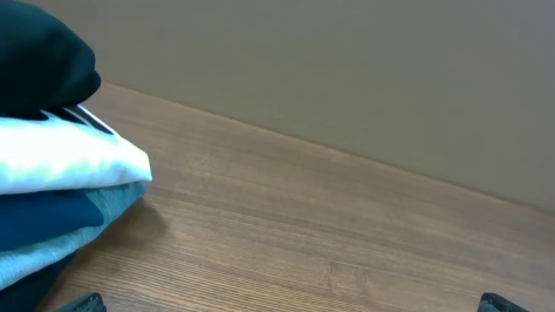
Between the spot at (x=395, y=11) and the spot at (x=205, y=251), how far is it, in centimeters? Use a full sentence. The direct distance between the spot at (x=205, y=251) and the spot at (x=395, y=11) works out to 40.1 centimeters.
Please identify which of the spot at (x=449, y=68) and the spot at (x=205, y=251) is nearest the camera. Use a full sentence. Out of the spot at (x=449, y=68) and the spot at (x=205, y=251), closest to the camera is the spot at (x=205, y=251).
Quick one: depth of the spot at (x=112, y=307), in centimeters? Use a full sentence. The spot at (x=112, y=307) is at a depth of 27.1 centimeters.
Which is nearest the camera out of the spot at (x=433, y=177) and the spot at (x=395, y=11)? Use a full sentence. The nearer to the camera, of the spot at (x=433, y=177) and the spot at (x=395, y=11), is the spot at (x=395, y=11).
